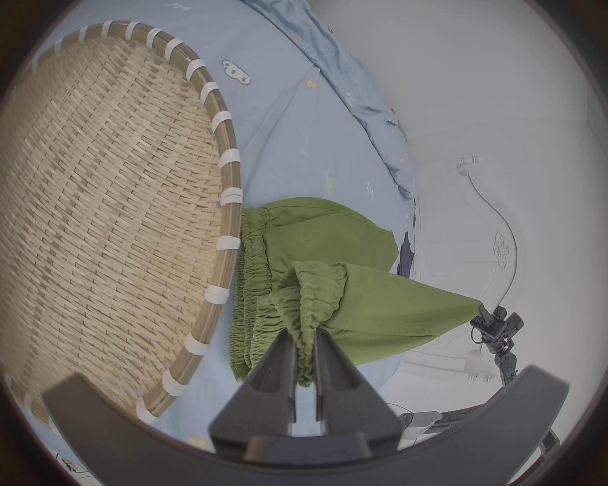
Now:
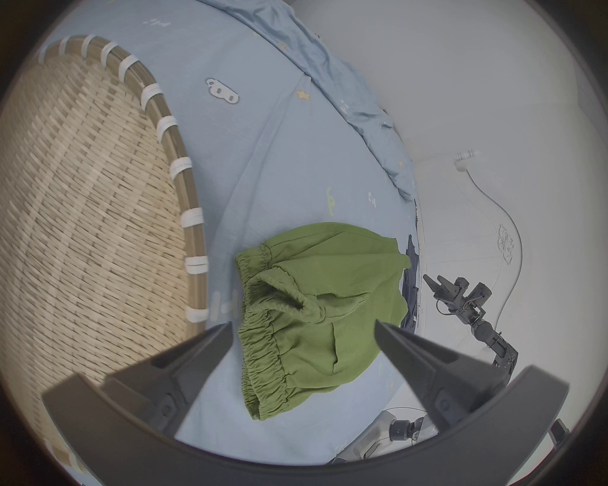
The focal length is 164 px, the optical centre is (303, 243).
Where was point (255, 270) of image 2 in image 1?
[254, 226]
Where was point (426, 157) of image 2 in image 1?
[429, 159]
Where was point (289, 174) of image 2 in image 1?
[291, 151]
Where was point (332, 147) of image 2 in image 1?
[334, 134]
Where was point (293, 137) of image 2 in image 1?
[298, 119]
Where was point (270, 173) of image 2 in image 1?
[273, 148]
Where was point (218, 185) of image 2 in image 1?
hidden
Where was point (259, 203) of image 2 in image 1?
[261, 171]
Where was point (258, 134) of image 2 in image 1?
[266, 113]
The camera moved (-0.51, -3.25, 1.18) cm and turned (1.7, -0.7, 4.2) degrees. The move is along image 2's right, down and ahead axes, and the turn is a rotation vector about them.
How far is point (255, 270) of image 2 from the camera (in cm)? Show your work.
In image 1: (254, 226)
Lens distortion: small
Without the rotation = (254, 226) rotated by (-1.7, 0.7, -4.2) degrees = (255, 234)
Parallax in y = 234 − 270 = -36 px
Pixels from centre = 234 − 243 = -9 px
Depth = (focal length × move down − pixels from centre × move ahead) ÷ parallax = (164 × (-3.25) − (-9) × 1.18) ÷ (-36) = (-533 − (-10.62)) ÷ (-36) = -522.38 ÷ (-36) = 14.5 cm
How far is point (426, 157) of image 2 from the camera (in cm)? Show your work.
In image 1: (429, 159)
Lens distortion: too large to triangulate
Estimated depth ≈ 108.1 cm
